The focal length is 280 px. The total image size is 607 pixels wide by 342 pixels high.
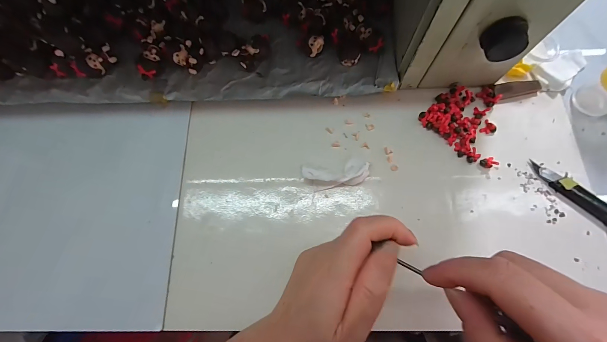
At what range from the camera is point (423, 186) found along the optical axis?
0.272 m

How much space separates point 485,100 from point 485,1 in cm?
12.2

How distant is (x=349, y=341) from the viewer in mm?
175

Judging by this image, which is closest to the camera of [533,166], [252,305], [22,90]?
[252,305]

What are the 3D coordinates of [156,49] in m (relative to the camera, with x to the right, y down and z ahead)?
(-0.156, -0.128, 0.292)

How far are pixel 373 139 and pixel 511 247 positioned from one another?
0.159 metres

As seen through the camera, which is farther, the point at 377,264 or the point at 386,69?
the point at 386,69

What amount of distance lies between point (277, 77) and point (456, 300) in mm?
251

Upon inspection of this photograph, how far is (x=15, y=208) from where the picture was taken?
1.011 ft

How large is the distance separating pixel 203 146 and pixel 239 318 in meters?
0.170

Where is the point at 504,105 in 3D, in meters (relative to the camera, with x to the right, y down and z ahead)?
(0.213, -0.070, 0.293)

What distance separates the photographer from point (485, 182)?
0.888 ft

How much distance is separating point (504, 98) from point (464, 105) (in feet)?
0.158

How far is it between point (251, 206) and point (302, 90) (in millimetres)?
134

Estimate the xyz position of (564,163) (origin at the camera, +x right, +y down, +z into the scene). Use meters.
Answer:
(0.256, -0.007, 0.271)

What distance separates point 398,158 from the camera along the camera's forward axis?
0.917ft

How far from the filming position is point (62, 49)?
0.926 feet

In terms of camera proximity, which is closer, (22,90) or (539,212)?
(539,212)

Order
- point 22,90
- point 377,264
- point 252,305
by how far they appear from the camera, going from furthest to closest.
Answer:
point 22,90
point 252,305
point 377,264

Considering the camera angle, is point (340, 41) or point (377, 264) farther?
point (340, 41)

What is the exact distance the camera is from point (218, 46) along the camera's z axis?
0.292 metres

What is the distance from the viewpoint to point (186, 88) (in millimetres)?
297

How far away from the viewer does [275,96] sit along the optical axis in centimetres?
29.7
